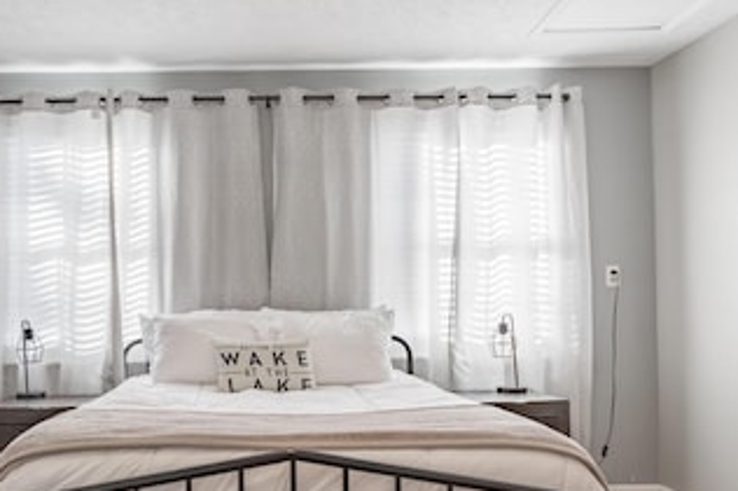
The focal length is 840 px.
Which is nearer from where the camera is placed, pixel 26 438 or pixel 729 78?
pixel 26 438

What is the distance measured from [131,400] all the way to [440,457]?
133cm

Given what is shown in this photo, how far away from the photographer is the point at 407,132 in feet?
15.3

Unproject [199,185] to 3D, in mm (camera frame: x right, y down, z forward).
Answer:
(-909, -317, 4454)

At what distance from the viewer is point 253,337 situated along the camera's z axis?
13.0 feet

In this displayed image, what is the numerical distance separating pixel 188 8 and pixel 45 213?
1440 millimetres

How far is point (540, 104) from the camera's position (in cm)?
477

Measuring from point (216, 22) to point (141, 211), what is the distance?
113cm

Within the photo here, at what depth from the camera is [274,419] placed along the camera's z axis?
234 centimetres

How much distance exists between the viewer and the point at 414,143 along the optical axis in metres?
4.66

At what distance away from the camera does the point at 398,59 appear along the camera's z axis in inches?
182

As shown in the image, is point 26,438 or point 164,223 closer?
point 26,438

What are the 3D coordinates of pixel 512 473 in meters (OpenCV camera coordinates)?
(0.35, 0.57, 2.11)

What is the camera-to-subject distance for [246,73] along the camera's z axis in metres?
4.69

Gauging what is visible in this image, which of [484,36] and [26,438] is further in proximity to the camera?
[484,36]

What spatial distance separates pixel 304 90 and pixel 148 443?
294 cm

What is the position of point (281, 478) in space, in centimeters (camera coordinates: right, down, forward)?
(-22, 58, 205)

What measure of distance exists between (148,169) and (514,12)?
78.8 inches

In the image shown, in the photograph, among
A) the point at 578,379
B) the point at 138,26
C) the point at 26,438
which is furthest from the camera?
the point at 578,379

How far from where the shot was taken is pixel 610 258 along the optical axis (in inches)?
191

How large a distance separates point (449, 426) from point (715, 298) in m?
2.58

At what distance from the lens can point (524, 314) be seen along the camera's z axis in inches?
183

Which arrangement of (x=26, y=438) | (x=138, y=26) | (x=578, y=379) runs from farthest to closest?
1. (x=578, y=379)
2. (x=138, y=26)
3. (x=26, y=438)
